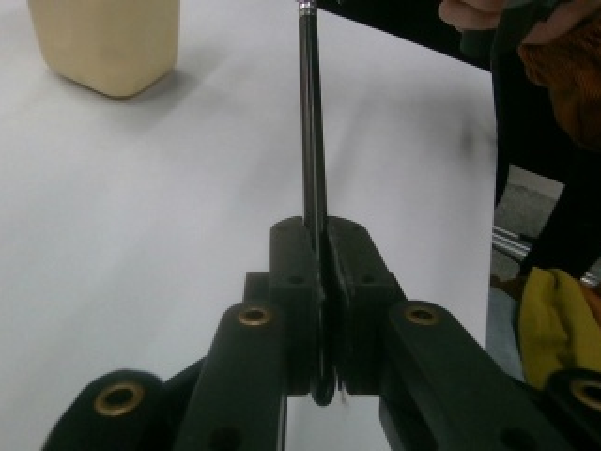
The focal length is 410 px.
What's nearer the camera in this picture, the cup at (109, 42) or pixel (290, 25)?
the cup at (109, 42)
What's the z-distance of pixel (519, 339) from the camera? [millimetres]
roughly 304 mm
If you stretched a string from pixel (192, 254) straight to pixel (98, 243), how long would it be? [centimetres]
roughly 5.1 cm
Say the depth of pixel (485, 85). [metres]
roughly 0.484 m
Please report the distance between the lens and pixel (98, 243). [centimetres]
roughly 21.6 cm
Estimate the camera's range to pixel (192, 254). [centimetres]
roughly 22.7 cm
